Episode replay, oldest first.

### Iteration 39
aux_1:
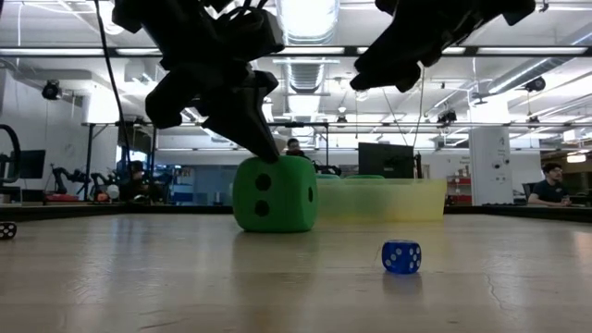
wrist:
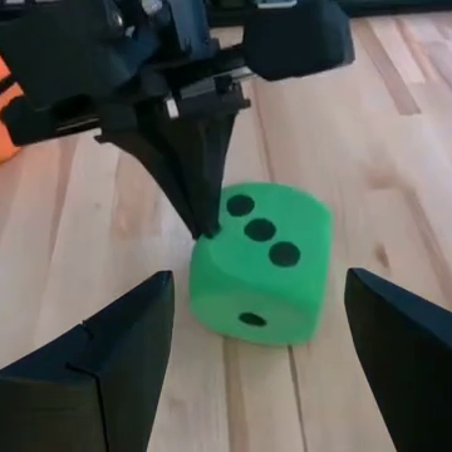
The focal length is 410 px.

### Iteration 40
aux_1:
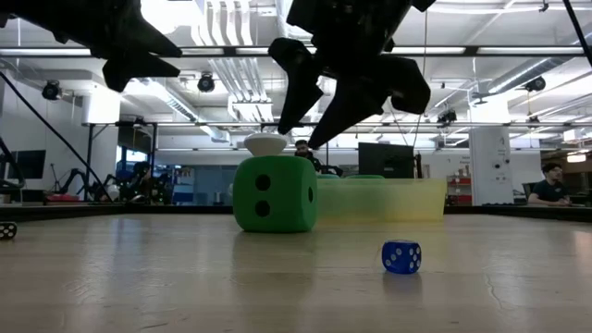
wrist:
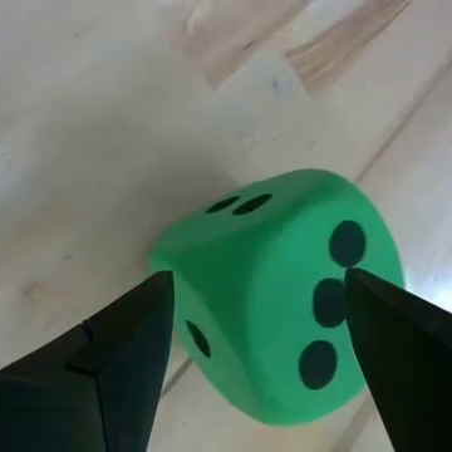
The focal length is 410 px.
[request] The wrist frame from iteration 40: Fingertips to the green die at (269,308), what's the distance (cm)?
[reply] 2.2 cm
